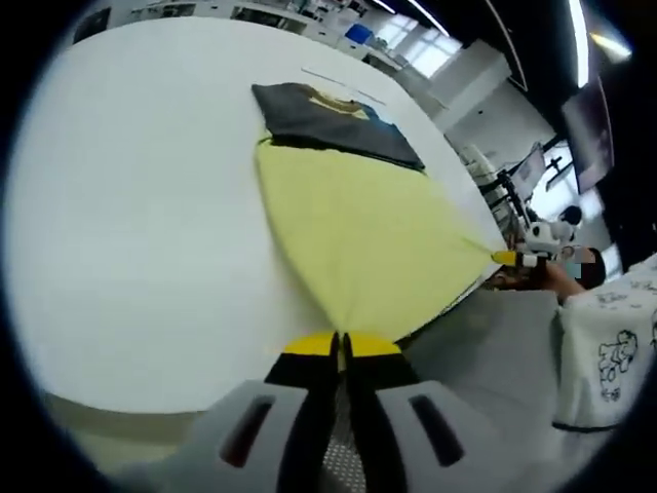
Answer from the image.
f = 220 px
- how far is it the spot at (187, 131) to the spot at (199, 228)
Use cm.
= 12.7
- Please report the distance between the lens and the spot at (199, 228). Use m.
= 0.149
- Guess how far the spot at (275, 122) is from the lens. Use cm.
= 24.5
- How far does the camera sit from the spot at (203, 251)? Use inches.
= 5.7
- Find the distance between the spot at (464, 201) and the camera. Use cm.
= 53.4
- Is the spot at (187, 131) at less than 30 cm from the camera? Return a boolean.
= true
